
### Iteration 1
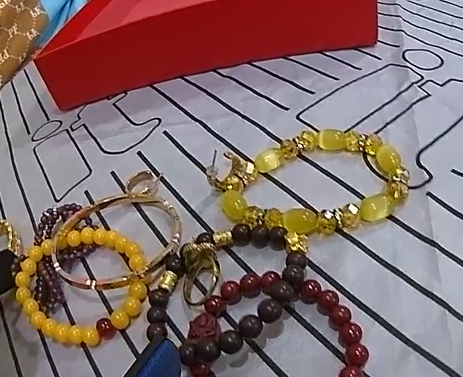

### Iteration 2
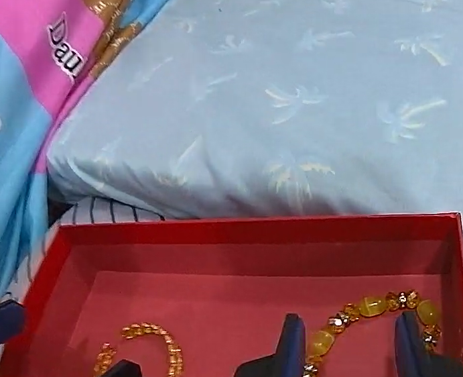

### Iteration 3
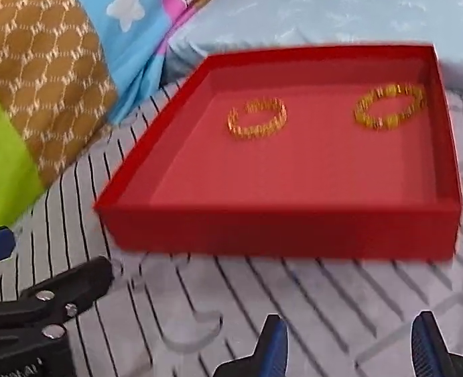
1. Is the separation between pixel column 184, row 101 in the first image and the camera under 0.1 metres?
no
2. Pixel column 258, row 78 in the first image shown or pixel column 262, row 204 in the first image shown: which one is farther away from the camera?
Pixel column 258, row 78 in the first image shown is further.
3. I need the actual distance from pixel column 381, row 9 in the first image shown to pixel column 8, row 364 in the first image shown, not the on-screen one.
It comes to 0.334 metres.
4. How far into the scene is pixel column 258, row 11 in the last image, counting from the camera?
Close to 0.562 metres.
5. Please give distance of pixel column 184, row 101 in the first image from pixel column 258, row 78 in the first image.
Roughly 0.048 metres.
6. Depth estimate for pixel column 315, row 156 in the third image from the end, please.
About 0.191 metres.
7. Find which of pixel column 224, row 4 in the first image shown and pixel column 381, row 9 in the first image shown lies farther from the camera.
Pixel column 381, row 9 in the first image shown is the more distant one.
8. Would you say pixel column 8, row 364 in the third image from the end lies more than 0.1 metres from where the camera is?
yes
